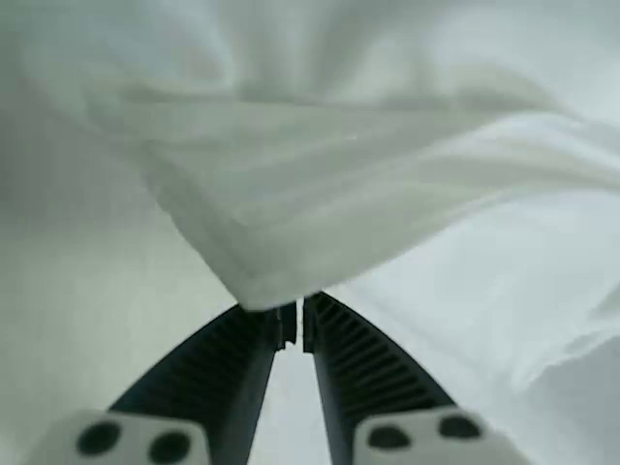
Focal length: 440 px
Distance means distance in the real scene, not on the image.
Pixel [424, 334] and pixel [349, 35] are 10.1 cm apart.
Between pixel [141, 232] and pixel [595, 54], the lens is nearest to pixel [595, 54].
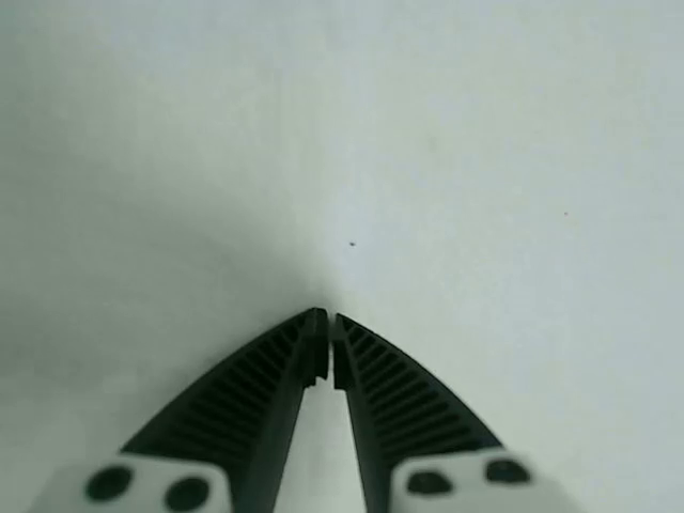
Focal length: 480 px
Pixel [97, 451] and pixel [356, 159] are 9.5 cm apart.
